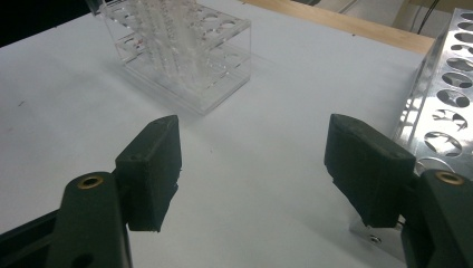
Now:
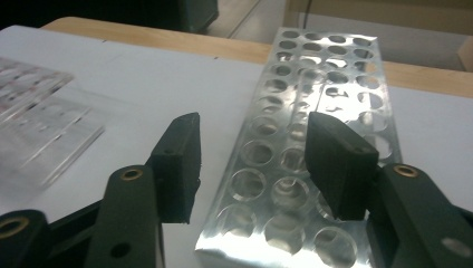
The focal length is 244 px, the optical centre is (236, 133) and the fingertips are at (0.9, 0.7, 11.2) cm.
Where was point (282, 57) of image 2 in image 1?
[464, 38]
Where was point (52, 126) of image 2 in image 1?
[218, 66]
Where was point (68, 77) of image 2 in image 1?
[247, 24]
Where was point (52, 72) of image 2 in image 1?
[234, 18]
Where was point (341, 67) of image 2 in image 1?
out of view
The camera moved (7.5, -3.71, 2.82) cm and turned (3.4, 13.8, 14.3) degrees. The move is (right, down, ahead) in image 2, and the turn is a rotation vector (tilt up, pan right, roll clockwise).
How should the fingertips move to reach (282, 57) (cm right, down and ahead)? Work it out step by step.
Match in image 1: (464, 38)
Lens distortion: small
With the camera's turn undone = (464, 38) rotated by (-3.4, -13.8, -14.3) degrees = (348, 30)
Disparity in x = 348 − 282 = 66 px
Pixels from centre = 348 − 236 = 112 px
Depth = (focal length × move right − pixels from centre × move ahead) ÷ disparity = (244 × 7.5 − 112 × 2.82) ÷ 66 = (1830 − 315.84) ÷ 66 = 1514.16 ÷ 66 = 22.9 cm
Right of the camera = (x − centre x) × depth ÷ focal length = (282 − 236) × 22.9 ÷ 244 = 4.3 cm
Down from the camera = (y − centre y) × depth ÷ focal length = (57 − 133) × 22.9 ÷ 244 = -7.1 cm
Offset = (right, down, depth) − fingertips = (4.3, -7.1, 22.9) − (0.9, 0.7, 11.2) = (3.4, -7.8, 11.7) cm
Would the fingertips close on that exact spot? no
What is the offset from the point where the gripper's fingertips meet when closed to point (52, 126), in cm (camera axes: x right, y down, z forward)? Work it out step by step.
Match in image 1: (218, 66)
Lens distortion: small
With the camera's turn undone = (218, 66) rotated by (-3.4, -13.8, -14.3) degrees = (143, 92)
Disparity in x = 143 − 52 = 91 px
Pixels from centre = 143 − 236 = -93 px
Depth = (focal length × move right − pixels from centre × move ahead) ÷ disparity = (244 × 7.5 − (-93) × 2.82) ÷ 91 = (1830 − (-262.26)) ÷ 91 = 2092.26 ÷ 91 = 23.0 cm
Right of the camera ≈ -17.5 cm
Down from the camera ≈ -0.7 cm
Offset = (right, down, depth) − fingertips = (-17.5, -0.7, 23.0) − (0.9, 0.7, 11.2) = (-18.4, -1.4, 11.8) cm
Would the fingertips close on that exact spot? no
